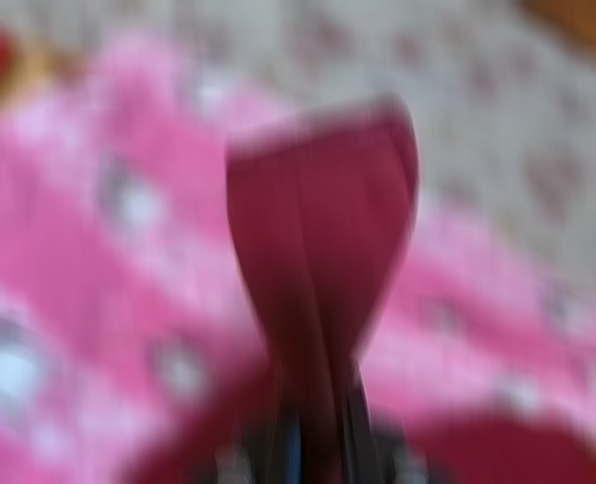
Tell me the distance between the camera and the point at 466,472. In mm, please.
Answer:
245 mm
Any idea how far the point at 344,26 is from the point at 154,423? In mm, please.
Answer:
369 mm
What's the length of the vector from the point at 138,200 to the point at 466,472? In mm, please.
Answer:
294 mm
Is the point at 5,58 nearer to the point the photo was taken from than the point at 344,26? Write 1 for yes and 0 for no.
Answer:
1
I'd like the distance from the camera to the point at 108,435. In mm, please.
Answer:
221 mm
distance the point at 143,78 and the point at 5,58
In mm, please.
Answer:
131 mm
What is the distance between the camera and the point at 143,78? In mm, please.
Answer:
347 mm
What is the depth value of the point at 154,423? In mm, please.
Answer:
242 mm
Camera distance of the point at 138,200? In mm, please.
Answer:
293 mm
